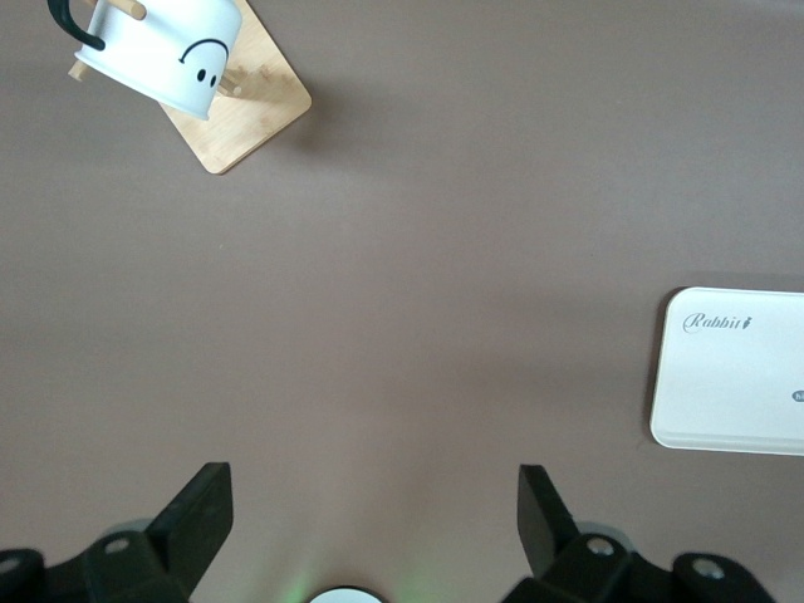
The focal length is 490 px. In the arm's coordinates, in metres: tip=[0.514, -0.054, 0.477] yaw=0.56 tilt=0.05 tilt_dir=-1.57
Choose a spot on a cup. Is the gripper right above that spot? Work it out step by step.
Cup: at (168, 55)
Spot straight below the gripper: (408, 306)
Gap right in the image ≈ -0.149 m
Gap up in the image ≈ 0.210 m
Image right, in the arm's axes = (cos(yaw), sin(yaw)) = (cos(0.56), sin(0.56)) = (0.847, 0.531)
Image up, in the arm's axes = (-sin(yaw), cos(yaw)) = (-0.531, 0.847)
Move = gap right × image right + gap up × image up = -0.149 × (0.847, 0.531) + 0.210 × (-0.531, 0.847) = (-0.238, 0.099) m
New position = tip + move = (0.514, -0.054) + (-0.238, 0.099) = (0.276, 0.045) m
Distance to move = √((-0.238)² + 0.099²) = 0.258 m
Lined up (within 0.02 m)? 0.258 ≥ 0.02, so no
